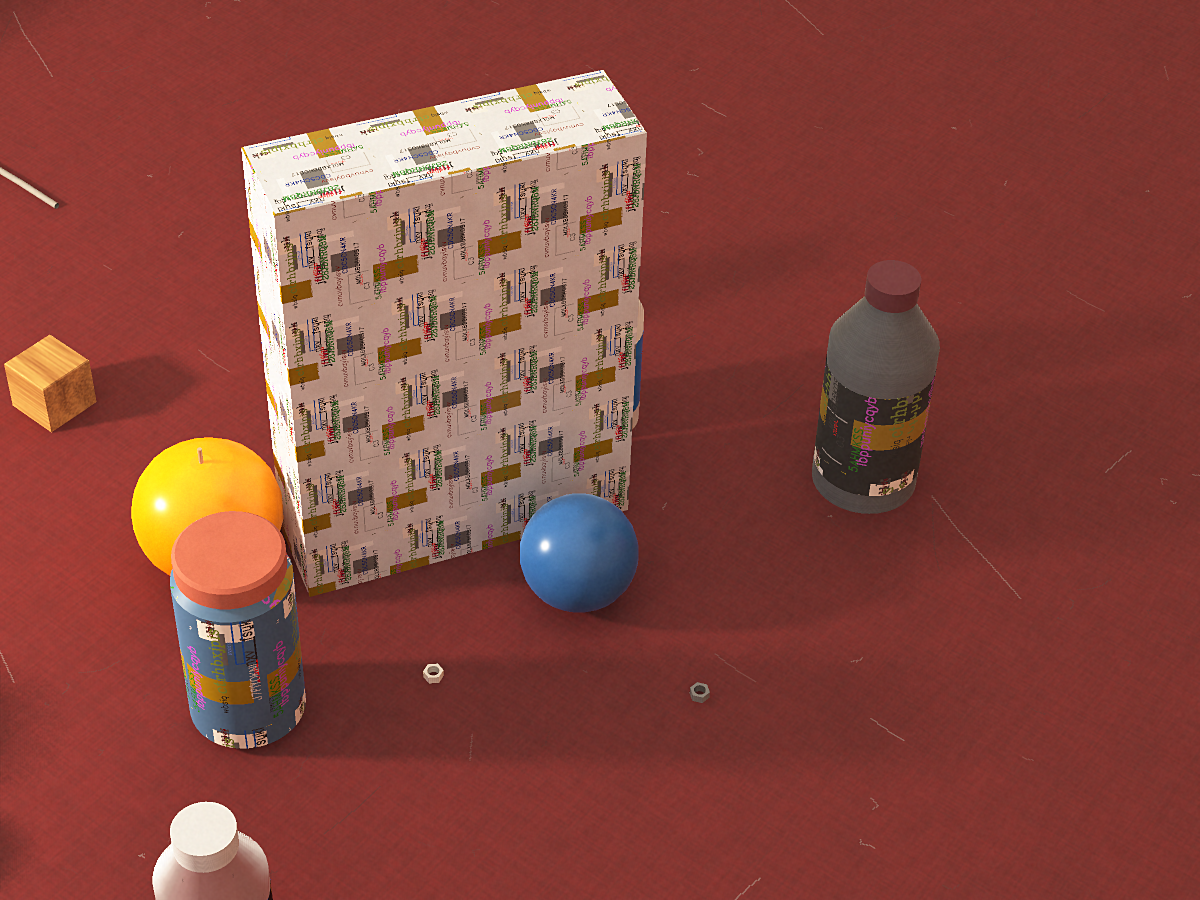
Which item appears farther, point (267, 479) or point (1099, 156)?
point (1099, 156)

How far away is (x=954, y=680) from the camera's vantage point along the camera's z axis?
1.26 metres

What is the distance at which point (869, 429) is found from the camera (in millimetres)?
1306

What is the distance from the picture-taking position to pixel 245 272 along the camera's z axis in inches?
58.84

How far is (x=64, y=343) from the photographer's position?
1.44m

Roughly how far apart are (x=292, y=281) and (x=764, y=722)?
351 mm

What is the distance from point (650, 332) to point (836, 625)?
0.27 metres

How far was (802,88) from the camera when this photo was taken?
1.66 metres

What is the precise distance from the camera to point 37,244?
1.51 meters

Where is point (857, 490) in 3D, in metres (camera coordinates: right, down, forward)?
(0.151, 0.024, 1.341)

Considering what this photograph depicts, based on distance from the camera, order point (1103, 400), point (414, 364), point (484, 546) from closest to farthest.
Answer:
1. point (414, 364)
2. point (484, 546)
3. point (1103, 400)

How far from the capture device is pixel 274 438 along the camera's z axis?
4.171 ft

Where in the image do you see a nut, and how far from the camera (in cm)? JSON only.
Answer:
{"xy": [699, 688], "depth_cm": 125.2}

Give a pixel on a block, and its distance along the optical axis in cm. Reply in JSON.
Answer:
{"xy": [50, 383], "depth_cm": 136.3}

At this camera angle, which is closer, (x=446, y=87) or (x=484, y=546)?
(x=484, y=546)

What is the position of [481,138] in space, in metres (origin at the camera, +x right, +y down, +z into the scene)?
(-0.059, -0.156, 1.148)

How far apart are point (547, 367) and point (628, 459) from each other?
0.335ft

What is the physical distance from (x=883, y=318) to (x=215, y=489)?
38.0 cm

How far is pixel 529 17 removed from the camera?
1.71m
